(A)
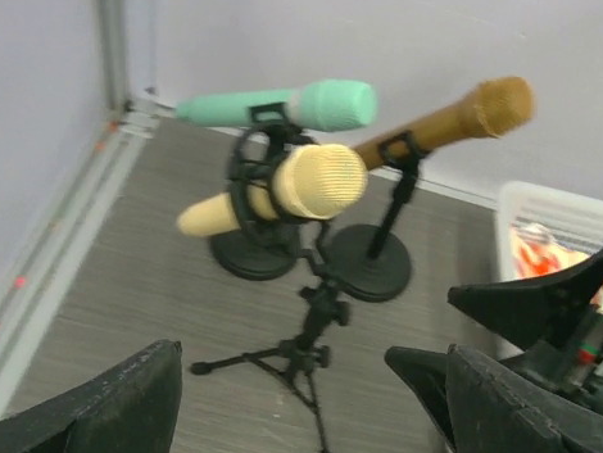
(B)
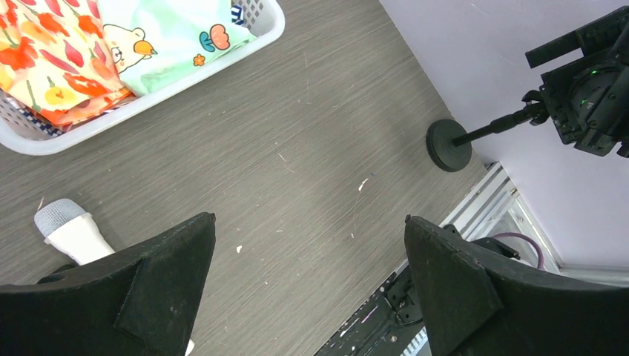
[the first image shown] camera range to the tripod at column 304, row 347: 50.9 centimetres
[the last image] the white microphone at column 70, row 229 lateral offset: 26.3 centimetres left
